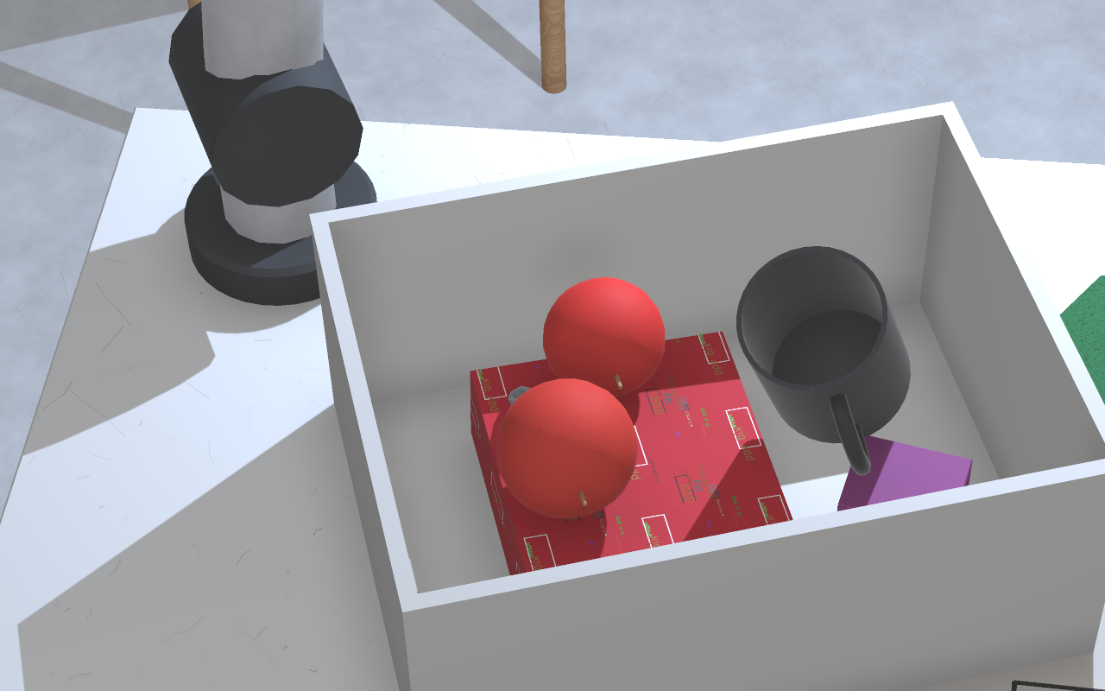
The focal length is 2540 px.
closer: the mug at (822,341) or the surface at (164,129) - The mug at (822,341)
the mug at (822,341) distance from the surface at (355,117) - 33 cm
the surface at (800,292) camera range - 148 cm
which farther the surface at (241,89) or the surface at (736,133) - The surface at (736,133)
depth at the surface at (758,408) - 161 cm
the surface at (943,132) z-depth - 155 cm
